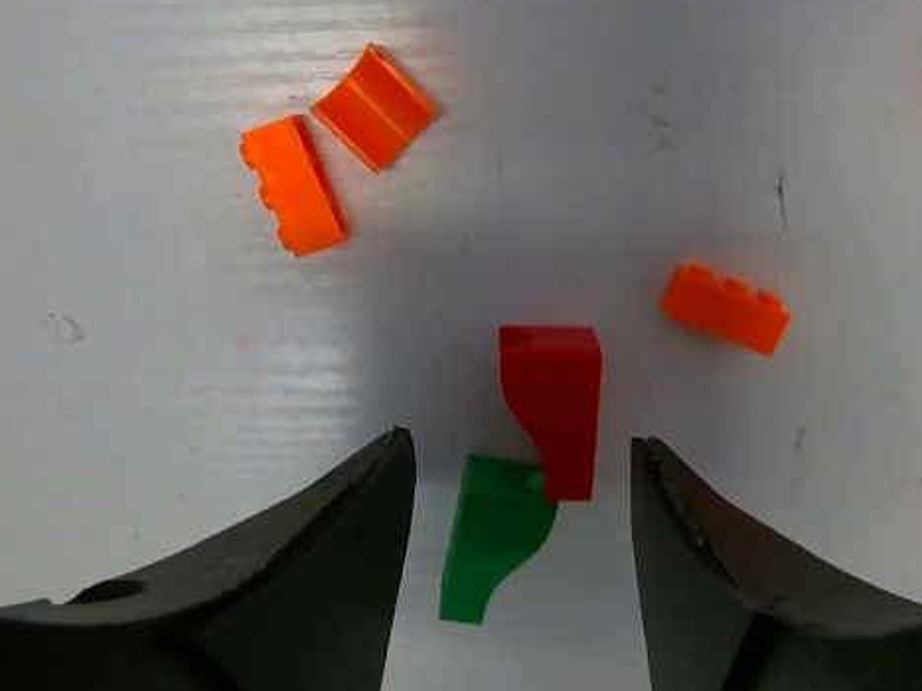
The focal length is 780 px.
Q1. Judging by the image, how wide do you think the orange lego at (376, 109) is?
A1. 15 millimetres

